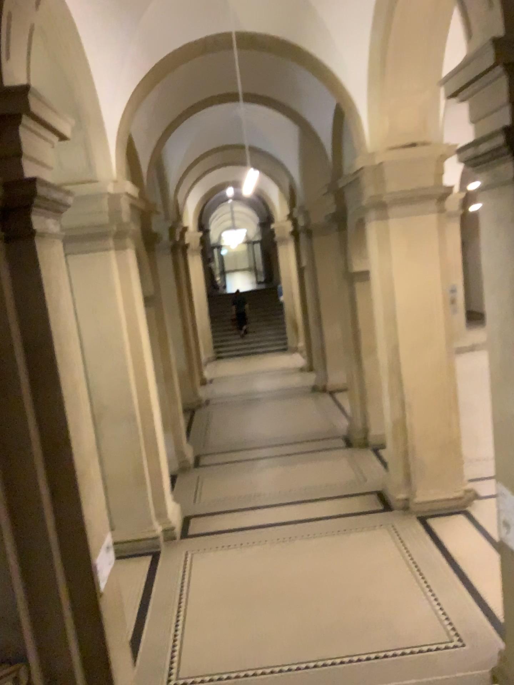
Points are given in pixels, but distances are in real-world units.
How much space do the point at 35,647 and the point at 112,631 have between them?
1.85ft

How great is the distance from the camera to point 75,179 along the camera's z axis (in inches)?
164

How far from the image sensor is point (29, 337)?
343cm

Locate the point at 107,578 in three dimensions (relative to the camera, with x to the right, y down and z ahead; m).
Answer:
(-1.03, 1.62, 3.91)

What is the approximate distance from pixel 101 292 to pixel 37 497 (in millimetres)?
1655

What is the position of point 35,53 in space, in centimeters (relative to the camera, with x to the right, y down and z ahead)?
(-139, -179, 359)

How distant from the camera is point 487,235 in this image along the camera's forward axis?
3.85 meters

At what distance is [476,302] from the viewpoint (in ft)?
13.6

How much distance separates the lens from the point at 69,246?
12.9 feet

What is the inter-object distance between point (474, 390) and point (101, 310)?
115 inches

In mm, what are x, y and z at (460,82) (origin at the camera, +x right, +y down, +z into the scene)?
(1344, -1710, 3820)

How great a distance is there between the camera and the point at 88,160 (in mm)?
4387

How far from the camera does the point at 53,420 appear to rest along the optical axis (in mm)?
3559

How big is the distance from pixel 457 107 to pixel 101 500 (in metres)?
3.64

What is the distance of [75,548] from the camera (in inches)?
146

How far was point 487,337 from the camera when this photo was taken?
3.94 metres
